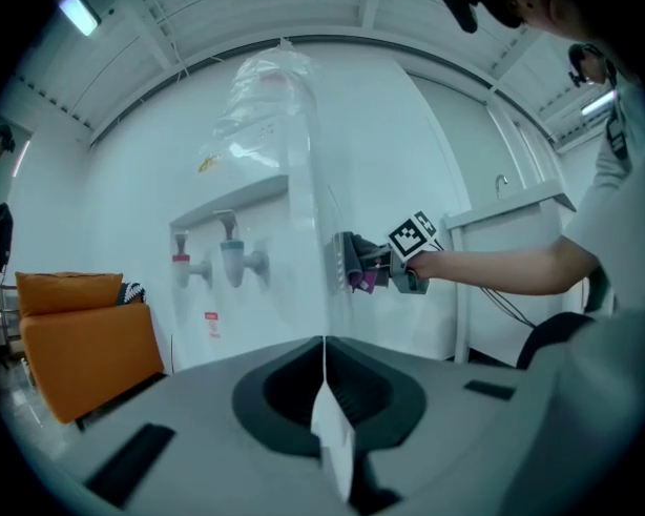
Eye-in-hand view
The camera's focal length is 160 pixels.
1. How far away does the point at (442,264) sit from the point where this was shot? (in inches)
~10 in
2. If you stretched a string from the point at (305,247) straight to the point at (442,264), how long would it be? (in inches)
~11 in
3. Could you tell me how far apart the point at (434,351) and the point at (349,215) really are? (in inches)
~30 in
4. What's the range from the camera to the point at (462,167)? (in inches)
~26 in
5. From this vantage point, how far off is the point at (305,247)? (in inches)
~6 in
